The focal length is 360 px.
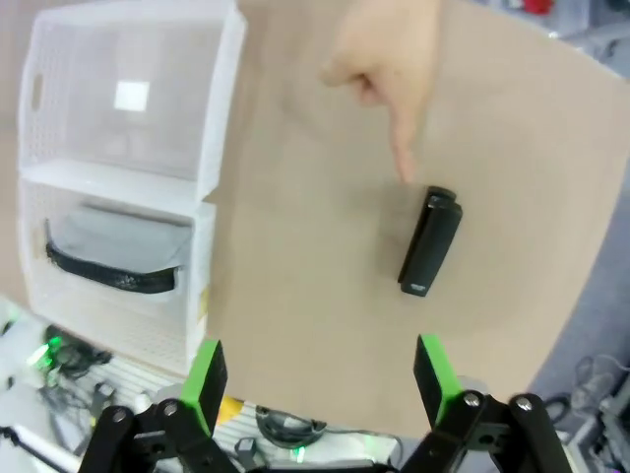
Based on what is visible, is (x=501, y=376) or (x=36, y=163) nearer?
(x=36, y=163)

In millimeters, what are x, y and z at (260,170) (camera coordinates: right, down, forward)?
(-62, -80, 391)

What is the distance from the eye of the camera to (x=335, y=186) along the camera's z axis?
38.9 centimetres

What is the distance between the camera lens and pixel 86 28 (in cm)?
34.7

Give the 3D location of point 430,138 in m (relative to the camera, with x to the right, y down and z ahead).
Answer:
(0.123, -0.111, 0.359)

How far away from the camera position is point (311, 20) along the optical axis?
33.0cm

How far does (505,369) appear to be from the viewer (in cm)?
44.1

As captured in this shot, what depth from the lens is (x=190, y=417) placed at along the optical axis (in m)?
0.089

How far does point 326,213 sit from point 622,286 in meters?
1.715

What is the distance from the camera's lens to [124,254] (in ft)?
1.332

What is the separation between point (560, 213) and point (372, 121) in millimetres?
256

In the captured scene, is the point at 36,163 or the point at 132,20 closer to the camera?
the point at 132,20

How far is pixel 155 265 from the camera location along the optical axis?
0.390 metres

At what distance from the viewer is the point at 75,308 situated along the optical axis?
44.7 centimetres

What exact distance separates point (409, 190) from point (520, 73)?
19.1cm

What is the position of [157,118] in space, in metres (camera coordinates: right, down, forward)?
(-0.189, -0.148, 0.381)

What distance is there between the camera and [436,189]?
370 millimetres

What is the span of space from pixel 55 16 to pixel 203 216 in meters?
0.329

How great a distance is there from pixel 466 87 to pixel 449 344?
31.8cm

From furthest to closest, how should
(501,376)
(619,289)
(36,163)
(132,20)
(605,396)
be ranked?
(605,396) → (619,289) → (501,376) → (36,163) → (132,20)

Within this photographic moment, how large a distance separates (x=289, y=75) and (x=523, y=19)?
1187 millimetres

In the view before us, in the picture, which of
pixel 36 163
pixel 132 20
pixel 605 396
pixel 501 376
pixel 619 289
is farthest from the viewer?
pixel 605 396

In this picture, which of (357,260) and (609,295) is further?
(609,295)
